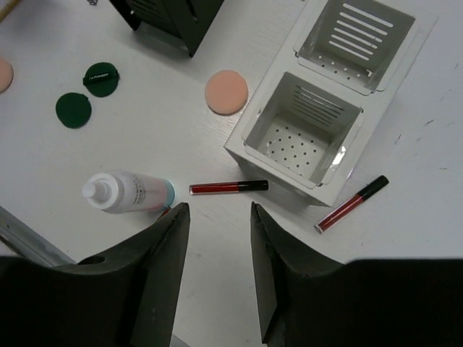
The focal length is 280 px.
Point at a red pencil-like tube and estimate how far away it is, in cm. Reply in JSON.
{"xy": [381, 181], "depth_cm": 34.3}
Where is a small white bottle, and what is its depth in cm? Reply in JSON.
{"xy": [116, 191], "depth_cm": 25.5}
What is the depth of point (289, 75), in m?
0.253
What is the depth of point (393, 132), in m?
0.357
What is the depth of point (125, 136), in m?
0.406
